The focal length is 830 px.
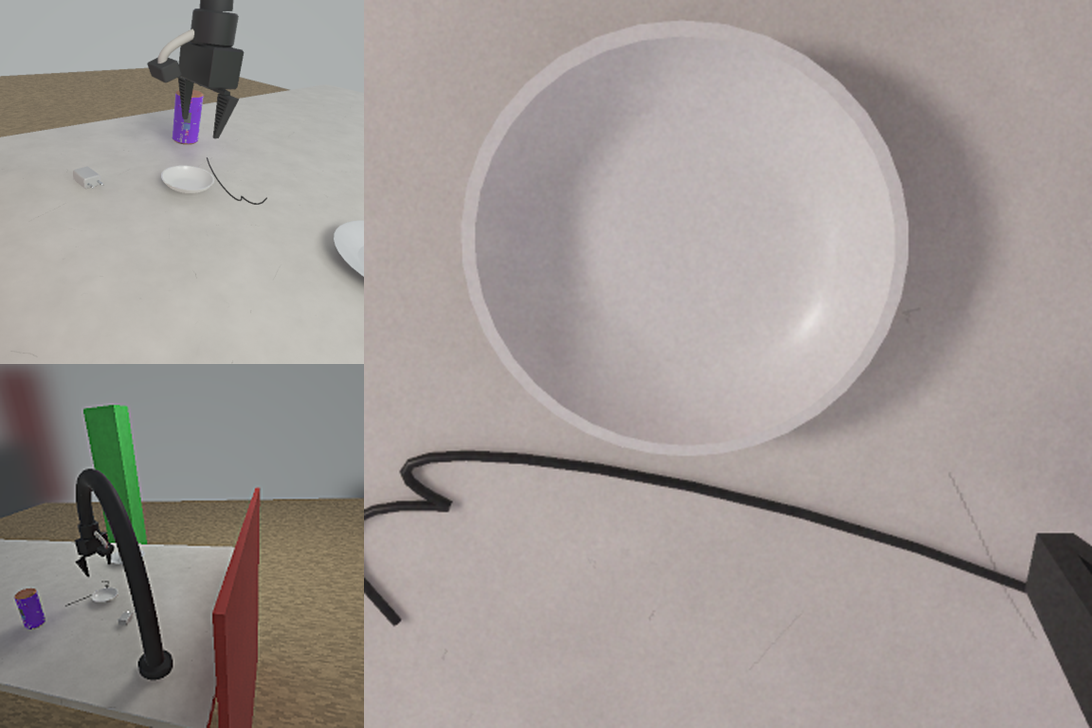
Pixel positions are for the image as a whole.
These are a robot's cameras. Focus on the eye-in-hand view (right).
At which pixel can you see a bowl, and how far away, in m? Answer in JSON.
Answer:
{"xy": [684, 237], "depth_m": 0.201}

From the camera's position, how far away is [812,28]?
18.6 centimetres

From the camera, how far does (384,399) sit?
22.0cm

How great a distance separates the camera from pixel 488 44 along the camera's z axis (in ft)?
0.609

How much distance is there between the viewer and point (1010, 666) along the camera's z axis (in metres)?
0.263

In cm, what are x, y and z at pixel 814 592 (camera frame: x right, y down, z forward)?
(2.6, 6.9, 24.9)

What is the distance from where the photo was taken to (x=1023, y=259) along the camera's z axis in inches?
8.24

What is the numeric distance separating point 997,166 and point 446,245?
0.444ft

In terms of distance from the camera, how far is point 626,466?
230 mm

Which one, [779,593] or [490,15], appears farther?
[779,593]

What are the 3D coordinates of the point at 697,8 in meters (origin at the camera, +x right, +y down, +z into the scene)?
(-0.007, -0.079, 0.184)

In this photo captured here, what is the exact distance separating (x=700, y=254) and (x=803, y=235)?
25 mm

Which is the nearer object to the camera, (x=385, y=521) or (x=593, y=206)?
(x=593, y=206)

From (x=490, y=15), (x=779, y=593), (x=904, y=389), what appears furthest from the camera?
(x=779, y=593)

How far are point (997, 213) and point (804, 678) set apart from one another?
0.507ft

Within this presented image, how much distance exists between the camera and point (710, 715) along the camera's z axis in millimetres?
269

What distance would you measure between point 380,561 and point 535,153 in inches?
5.28

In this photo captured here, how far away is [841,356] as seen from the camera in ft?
0.657
